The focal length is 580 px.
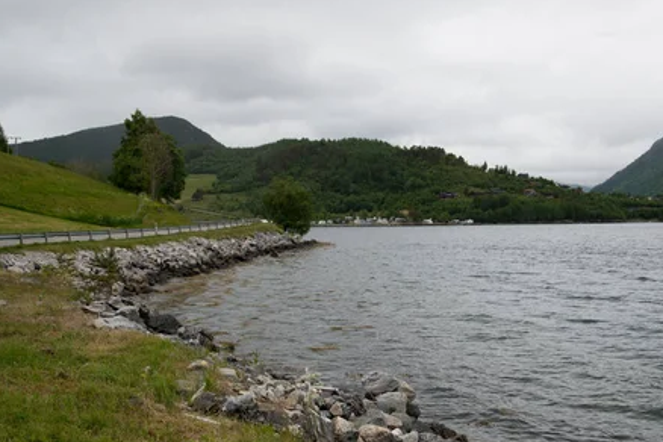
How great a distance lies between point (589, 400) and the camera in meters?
16.4

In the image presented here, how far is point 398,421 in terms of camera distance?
12.3m

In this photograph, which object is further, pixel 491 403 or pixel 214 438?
pixel 491 403

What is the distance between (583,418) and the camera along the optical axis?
15.0 meters

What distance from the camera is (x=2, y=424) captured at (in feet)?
28.0

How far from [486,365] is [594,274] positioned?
39392mm

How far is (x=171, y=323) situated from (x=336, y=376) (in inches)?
275

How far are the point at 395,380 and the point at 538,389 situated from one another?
16.5 feet

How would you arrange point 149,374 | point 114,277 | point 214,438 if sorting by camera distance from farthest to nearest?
point 114,277 > point 149,374 > point 214,438

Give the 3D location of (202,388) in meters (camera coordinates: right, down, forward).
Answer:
(-2.50, 3.25, 11.30)

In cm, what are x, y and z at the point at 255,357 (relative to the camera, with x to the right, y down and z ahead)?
(-271, 491, 2072)

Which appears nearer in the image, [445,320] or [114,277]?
[445,320]

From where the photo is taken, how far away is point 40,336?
1479cm

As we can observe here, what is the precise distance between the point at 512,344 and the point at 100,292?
20977 mm

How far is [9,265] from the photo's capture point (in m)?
30.0

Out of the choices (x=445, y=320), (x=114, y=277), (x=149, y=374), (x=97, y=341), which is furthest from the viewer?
(x=114, y=277)

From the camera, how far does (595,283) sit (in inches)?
1848

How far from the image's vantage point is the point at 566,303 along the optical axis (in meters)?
36.3

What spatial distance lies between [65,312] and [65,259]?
1779 centimetres

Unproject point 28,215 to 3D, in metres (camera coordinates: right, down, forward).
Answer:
(-28.78, -0.47, 56.67)

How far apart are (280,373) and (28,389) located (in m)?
8.71

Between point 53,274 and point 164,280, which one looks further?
point 164,280

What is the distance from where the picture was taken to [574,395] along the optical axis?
1689cm
